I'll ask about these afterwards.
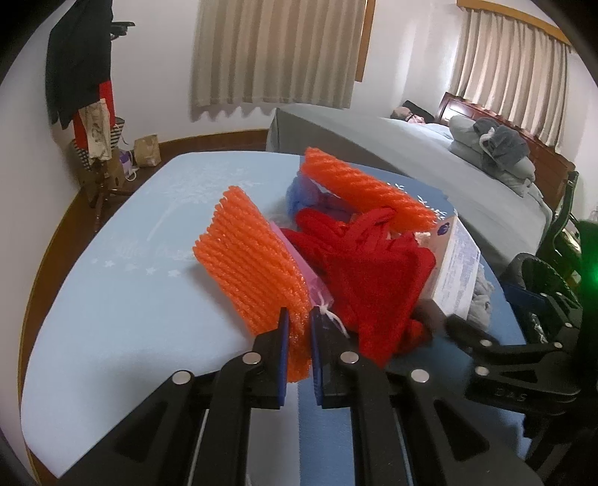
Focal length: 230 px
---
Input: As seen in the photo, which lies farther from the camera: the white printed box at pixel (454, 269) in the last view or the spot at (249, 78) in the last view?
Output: the spot at (249, 78) in the last view
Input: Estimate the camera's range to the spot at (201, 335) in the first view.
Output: 15.7cm
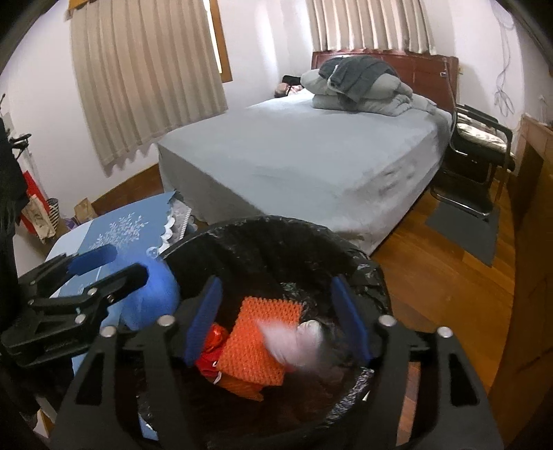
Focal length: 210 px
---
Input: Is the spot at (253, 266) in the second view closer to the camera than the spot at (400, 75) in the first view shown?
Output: yes
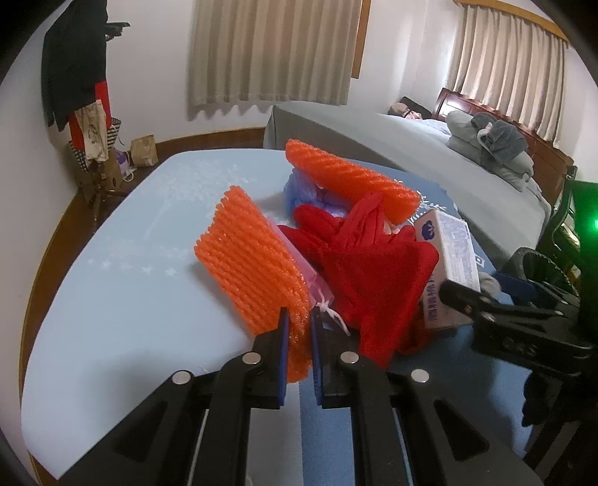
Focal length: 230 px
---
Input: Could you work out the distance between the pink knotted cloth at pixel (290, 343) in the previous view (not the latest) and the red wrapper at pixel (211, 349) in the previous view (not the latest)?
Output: 13.4cm
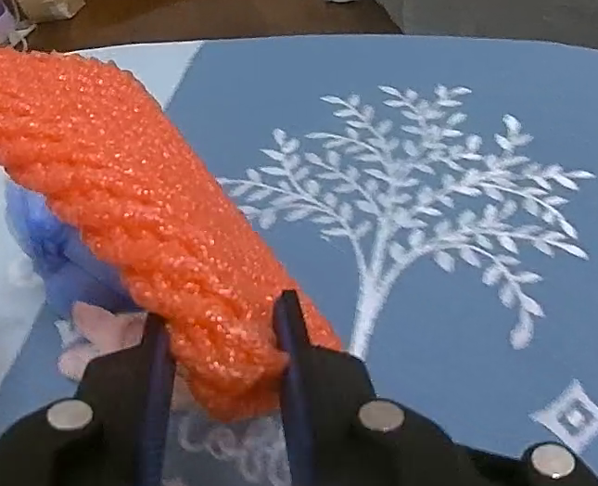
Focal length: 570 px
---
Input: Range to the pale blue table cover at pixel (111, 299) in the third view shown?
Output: 15.6cm
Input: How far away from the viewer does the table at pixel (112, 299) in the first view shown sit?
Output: 15.9cm
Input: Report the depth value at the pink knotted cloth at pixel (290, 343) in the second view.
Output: 26.8cm
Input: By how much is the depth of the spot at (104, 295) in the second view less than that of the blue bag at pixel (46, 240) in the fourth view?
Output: 16.9cm
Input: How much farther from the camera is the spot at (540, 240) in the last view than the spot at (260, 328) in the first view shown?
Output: 13.5cm
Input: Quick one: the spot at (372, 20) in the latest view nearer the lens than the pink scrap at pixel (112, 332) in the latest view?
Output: no
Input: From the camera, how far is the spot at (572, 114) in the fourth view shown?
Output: 31.6cm
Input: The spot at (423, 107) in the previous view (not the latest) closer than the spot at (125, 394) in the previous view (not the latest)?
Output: no
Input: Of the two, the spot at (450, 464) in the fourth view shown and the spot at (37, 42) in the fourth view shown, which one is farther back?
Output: the spot at (37, 42) in the fourth view shown
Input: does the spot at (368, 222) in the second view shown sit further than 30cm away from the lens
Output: yes
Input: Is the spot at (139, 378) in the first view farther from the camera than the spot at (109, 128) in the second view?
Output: no
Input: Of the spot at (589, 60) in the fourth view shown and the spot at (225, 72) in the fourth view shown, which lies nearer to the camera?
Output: the spot at (589, 60) in the fourth view shown
